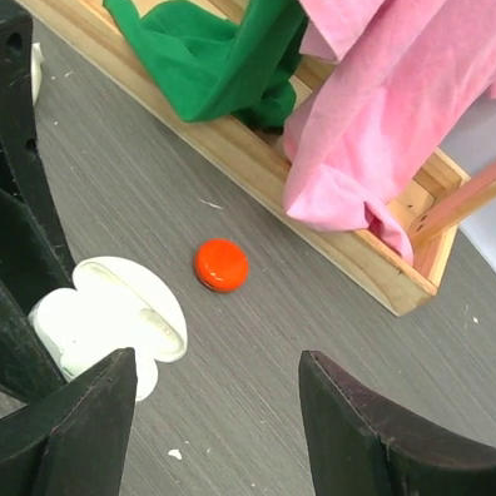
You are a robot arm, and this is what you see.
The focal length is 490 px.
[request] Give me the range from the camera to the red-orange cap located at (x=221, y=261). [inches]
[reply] Its depth is about 17.2in.
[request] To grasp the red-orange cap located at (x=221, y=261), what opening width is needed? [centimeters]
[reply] My estimate is 4.9cm.
